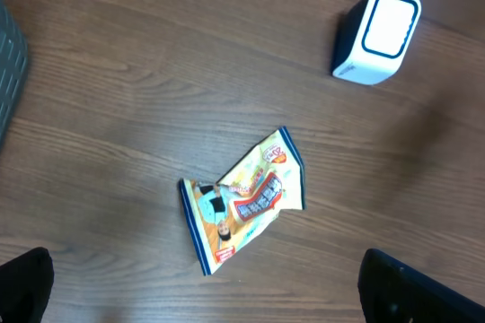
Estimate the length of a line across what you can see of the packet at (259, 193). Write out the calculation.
Actual size ~ 19.4 cm
Opposite edges: (191, 230), (303, 170)
Size in pixels = sqrt((303 - 191)**2 + (230 - 170)**2) = 127 px
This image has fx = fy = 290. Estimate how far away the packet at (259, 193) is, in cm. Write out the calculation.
Distance = focal length * actual size / size in pixels = 290 * 19.4 / 127 = 44.3 cm
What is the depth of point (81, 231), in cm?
42.6
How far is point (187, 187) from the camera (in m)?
0.428
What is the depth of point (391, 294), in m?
0.076
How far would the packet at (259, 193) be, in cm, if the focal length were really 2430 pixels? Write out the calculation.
Distance = focal length * actual size / size in pixels = 2430 * 19.4 / 127 = 371.2 cm
